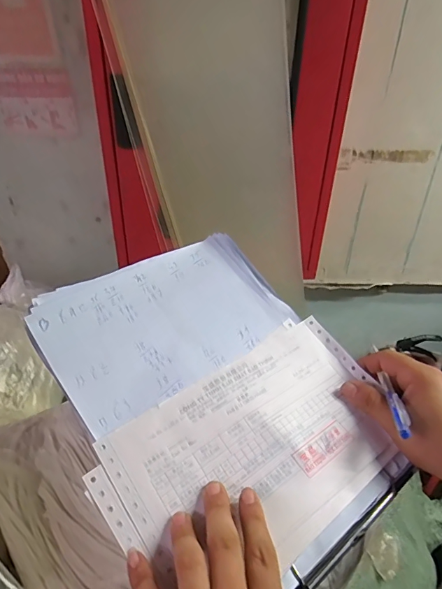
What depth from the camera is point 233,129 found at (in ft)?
1.935

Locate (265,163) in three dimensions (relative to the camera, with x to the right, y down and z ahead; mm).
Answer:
(68, -200, 614)

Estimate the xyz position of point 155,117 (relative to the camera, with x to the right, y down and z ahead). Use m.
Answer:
(-0.091, -0.248, 0.572)

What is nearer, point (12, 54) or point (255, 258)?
point (255, 258)

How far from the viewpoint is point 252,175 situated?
2.056ft

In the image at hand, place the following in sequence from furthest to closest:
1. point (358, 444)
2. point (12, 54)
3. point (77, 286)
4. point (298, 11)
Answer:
point (12, 54)
point (298, 11)
point (77, 286)
point (358, 444)

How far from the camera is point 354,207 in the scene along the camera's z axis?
91.7cm

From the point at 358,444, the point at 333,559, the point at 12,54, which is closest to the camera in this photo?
the point at 333,559

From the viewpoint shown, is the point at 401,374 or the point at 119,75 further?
the point at 119,75

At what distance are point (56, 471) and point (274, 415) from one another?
0.197 metres

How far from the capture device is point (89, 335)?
369 millimetres

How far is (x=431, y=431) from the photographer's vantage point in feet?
1.015

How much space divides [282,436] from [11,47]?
826mm

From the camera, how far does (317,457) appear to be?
325 mm

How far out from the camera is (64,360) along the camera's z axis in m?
0.352

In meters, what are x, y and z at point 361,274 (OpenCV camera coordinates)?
(0.360, -0.051, 1.015)

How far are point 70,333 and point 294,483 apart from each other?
22.9 centimetres

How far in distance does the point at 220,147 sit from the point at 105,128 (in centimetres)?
19.7

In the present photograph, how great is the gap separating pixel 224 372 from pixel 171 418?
64mm

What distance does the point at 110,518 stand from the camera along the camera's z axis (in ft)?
0.953

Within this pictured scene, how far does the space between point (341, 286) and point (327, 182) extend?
1.315 feet

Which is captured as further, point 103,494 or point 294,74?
point 294,74

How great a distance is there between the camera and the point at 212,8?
477 millimetres
